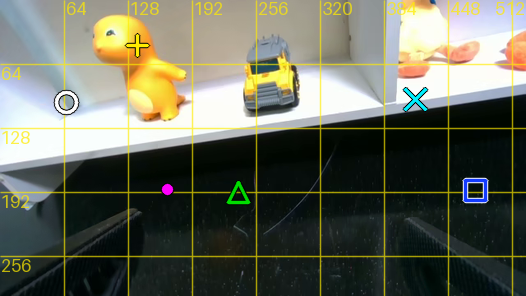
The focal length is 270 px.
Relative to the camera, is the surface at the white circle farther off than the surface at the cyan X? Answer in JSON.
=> {"value": true}
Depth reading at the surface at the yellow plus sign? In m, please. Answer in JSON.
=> {"value_m": 0.314}
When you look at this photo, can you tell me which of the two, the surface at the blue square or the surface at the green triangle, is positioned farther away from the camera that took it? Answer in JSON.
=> {"value": "surface at the green triangle"}
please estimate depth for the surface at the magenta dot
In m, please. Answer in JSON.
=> {"value_m": 0.393}
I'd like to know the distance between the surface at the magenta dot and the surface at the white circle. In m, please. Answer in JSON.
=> {"value_m": 0.305}
